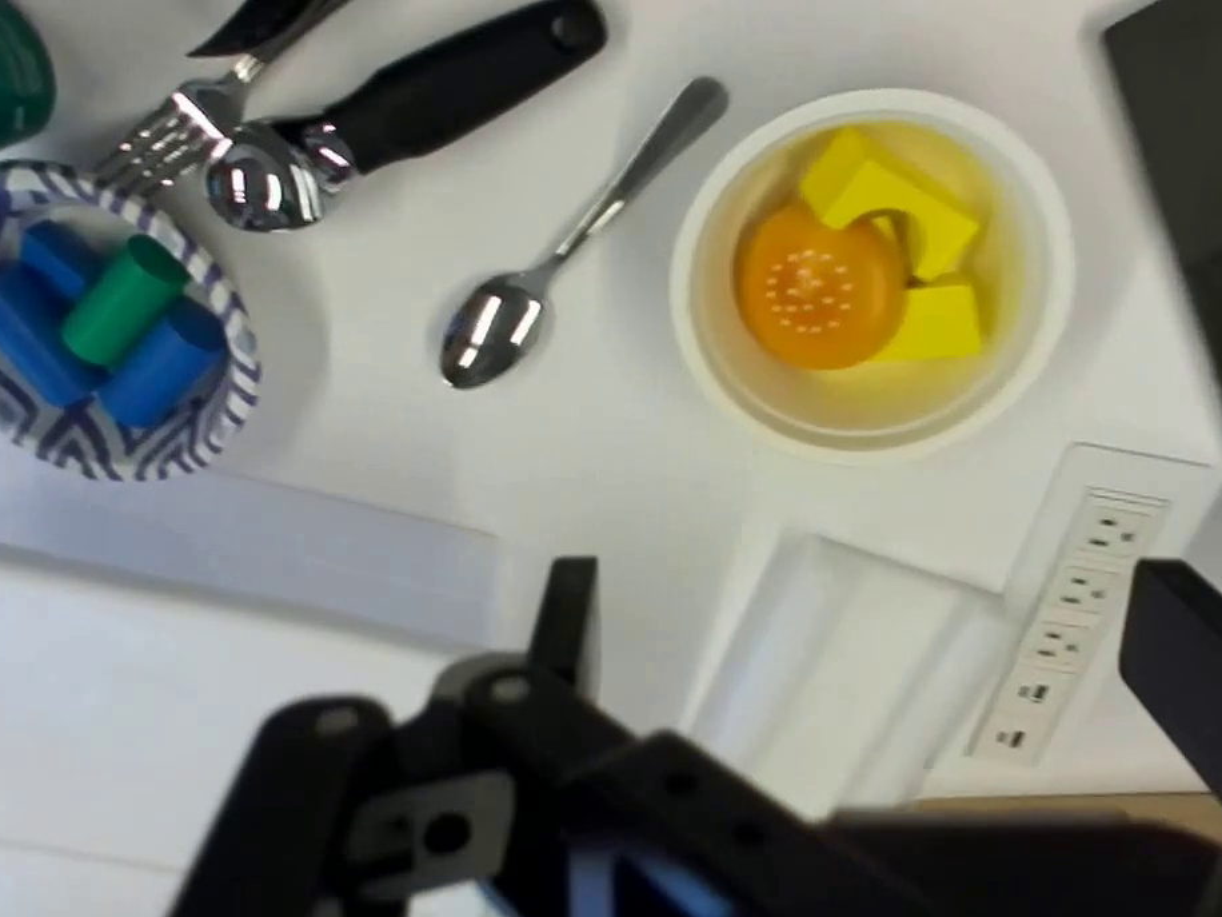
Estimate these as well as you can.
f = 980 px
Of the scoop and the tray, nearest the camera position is the scoop.
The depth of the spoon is 433 mm.
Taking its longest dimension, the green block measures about 63 mm.
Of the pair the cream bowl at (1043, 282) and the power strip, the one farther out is the power strip.
